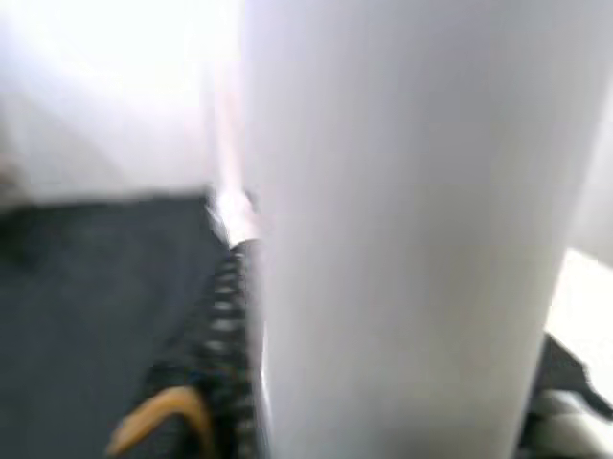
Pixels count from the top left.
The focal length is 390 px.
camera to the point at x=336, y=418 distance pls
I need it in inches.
~2.6 inches
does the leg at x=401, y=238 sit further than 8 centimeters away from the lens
no
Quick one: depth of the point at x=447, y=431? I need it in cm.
~6.4 centimeters
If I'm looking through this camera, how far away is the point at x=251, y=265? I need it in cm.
~7.5 centimeters
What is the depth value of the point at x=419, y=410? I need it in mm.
~63 millimeters
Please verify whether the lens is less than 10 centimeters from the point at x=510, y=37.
yes
